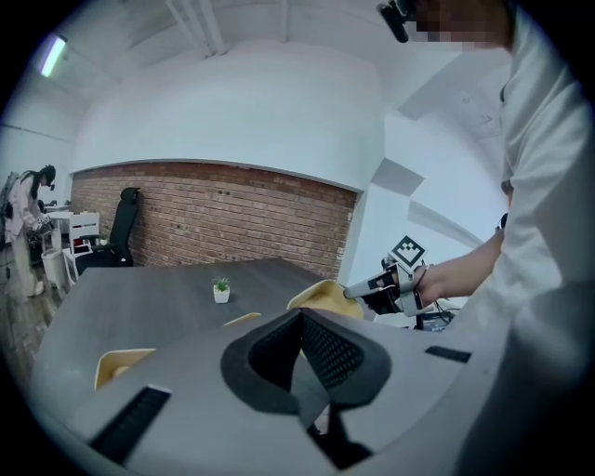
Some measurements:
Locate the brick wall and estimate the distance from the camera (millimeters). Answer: column 215, row 218, 1089 millimetres
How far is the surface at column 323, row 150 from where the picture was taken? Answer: 941 millimetres
